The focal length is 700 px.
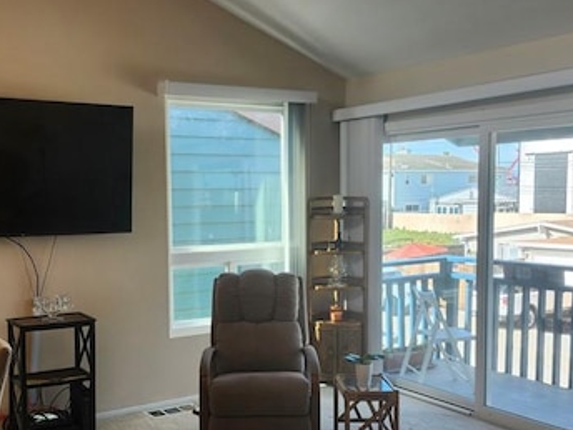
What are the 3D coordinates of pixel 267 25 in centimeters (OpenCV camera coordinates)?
(-15, -138, 522)

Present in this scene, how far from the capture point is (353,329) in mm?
5305

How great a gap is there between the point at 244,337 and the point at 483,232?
1746 mm

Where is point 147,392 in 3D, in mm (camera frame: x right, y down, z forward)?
(-991, 1262, 4860)

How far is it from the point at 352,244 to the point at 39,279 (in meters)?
2.35

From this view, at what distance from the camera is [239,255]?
5.36 metres

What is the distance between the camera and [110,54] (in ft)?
15.4

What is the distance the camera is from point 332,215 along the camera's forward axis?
536 cm

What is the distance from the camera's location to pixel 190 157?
16.8 feet

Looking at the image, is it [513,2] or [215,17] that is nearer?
[513,2]

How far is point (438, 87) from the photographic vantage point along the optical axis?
4.98 m

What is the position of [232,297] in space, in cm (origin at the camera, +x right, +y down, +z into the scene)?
(-35, 53, 444)

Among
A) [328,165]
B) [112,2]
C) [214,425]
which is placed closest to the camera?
[214,425]

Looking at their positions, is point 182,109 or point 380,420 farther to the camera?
point 182,109

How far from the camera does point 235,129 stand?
210 inches

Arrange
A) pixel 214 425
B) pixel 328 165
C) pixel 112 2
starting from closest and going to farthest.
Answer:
pixel 214 425, pixel 112 2, pixel 328 165

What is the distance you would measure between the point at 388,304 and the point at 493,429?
53.3 inches

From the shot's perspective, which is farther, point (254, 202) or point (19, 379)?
point (254, 202)

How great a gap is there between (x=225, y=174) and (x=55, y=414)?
2124 millimetres

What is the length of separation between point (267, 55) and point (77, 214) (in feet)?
6.32

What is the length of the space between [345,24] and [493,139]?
125 centimetres

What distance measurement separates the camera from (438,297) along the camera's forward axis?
517 centimetres

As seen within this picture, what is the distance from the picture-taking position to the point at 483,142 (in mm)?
4710
